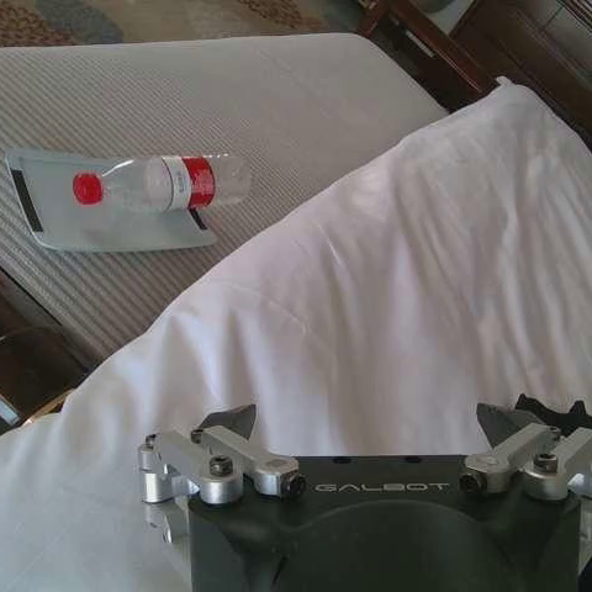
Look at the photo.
Please tell me the depth of the bottle as seen from the camera. Report lengths in mm.

I'd estimate 546 mm.

the bottle how wide
Report lengths in mm.

I'd put it at 62 mm.

What is the true length of the bottle, not its size in pixels in mm?

Around 208 mm long.

